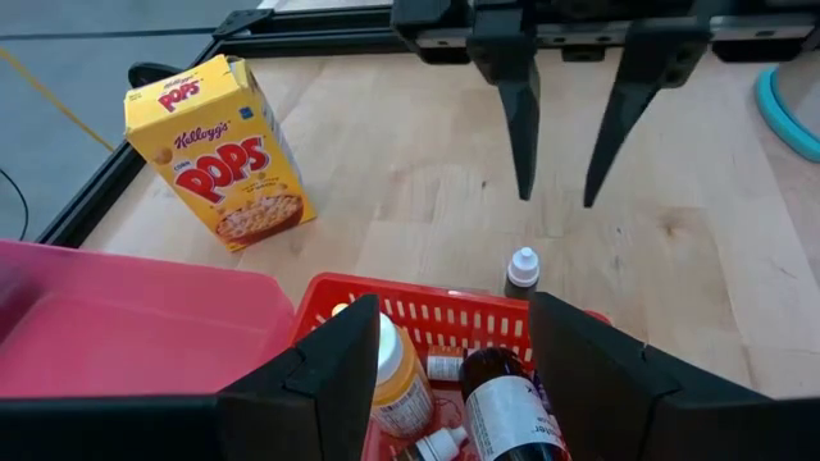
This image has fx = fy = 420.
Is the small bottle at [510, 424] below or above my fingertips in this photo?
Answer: below
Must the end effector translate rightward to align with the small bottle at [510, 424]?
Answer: yes
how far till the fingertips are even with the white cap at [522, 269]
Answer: about 11.1 cm
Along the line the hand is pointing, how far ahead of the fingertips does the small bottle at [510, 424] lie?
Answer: about 3.5 cm
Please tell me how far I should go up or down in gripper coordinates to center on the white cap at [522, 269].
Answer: down by 4.0 cm
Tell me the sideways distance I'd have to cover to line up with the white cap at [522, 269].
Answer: right by 4.9 cm
